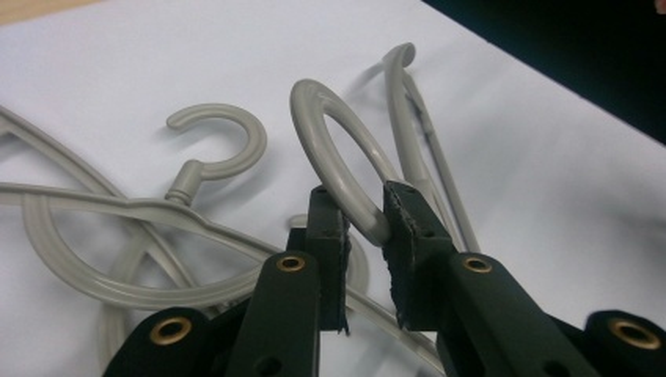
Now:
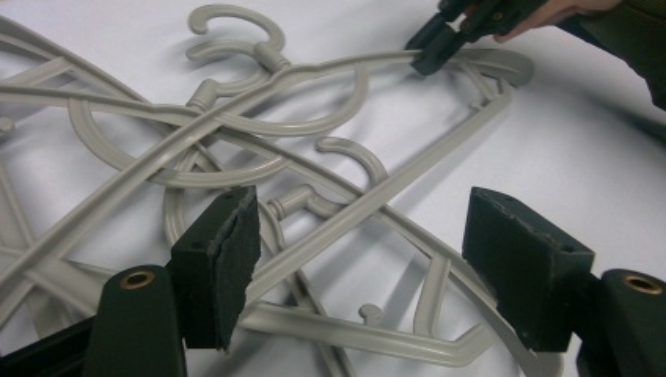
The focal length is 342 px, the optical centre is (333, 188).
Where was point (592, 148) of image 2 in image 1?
[588, 218]
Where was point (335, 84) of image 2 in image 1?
hidden
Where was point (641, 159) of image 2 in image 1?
[638, 231]
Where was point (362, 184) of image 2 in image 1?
hidden
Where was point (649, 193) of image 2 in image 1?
[646, 273]
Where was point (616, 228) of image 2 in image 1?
hidden
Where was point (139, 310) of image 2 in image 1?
on the gripper
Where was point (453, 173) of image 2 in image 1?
hidden
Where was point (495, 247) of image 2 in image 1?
on the gripper
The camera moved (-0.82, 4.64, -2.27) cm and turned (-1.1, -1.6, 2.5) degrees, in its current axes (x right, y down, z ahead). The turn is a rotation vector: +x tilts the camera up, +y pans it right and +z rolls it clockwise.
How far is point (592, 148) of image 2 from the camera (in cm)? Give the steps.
Same point in image 1: (588, 218)
Lens distortion: small
With the camera's turn undone = (588, 218) rotated by (1.1, 1.6, -2.5) degrees = (604, 200)
Disparity in y = 200 − 148 = 52 px
Pixels from centre = 200 − 188 = 12 px
Depth = (focal length × move down − pixels from centre × move ahead) ÷ disparity = (342 × 4.64 − 12 × (-2.27)) ÷ 52 = (1586.88 − (-27.24)) ÷ 52 = 1614.12 ÷ 52 = 31.0 cm
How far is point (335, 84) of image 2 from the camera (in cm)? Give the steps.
Same point in image 1: hidden, so can't triangulate
Estimated depth ≈ 27.7 cm
